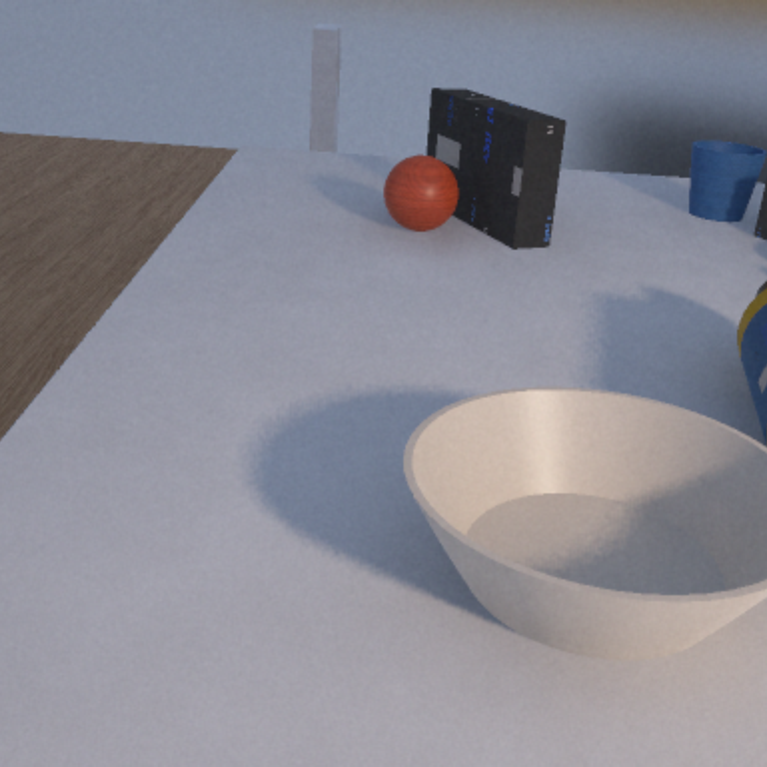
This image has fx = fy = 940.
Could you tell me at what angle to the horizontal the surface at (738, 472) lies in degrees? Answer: 61°
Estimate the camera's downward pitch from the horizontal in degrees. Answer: 24°
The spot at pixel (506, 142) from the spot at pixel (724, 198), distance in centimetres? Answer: 24.0 cm
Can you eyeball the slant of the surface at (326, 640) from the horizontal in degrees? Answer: 0°
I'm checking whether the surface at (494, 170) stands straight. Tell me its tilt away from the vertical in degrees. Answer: 0°
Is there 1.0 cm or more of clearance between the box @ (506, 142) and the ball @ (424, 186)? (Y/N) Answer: Y
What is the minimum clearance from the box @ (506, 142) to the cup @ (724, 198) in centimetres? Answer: 18.5 cm
